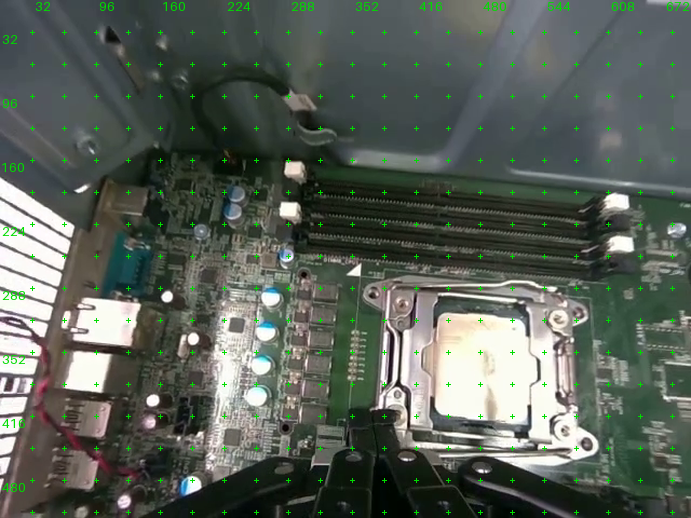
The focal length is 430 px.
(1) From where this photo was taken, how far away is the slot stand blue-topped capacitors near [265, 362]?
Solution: The camera sees the slot stand blue-topped capacitors near [265, 362] at a depth of 17.6 centimetres.
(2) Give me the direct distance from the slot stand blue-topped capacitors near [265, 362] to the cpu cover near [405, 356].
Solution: The Euclidean distance from the slot stand blue-topped capacitors near [265, 362] to the cpu cover near [405, 356] measures 5.9 centimetres.
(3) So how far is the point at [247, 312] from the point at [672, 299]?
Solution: The segment joining the point at [247, 312] and the point at [672, 299] has a length of 19.6 centimetres.
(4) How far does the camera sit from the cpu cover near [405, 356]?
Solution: The cpu cover near [405, 356] sits 18.1 centimetres from the camera.
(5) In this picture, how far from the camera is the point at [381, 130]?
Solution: Along the camera's viewing axis, the point at [381, 130] is 19.0 centimetres out.
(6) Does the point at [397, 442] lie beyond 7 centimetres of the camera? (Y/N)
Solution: Y
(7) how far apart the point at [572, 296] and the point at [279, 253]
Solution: The distance separating the point at [572, 296] and the point at [279, 253] is roughly 13.6 centimetres.
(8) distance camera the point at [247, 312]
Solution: The distance from the camera to the point at [247, 312] is 18.9 centimetres.
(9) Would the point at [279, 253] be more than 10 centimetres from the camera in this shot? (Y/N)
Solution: Y
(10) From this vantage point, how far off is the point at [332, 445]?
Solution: The point at [332, 445] lies at roughly 17.5 centimetres from the camera.
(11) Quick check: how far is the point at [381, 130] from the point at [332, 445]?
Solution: A string stretched from the point at [381, 130] to the point at [332, 445] would measure 13.6 centimetres.
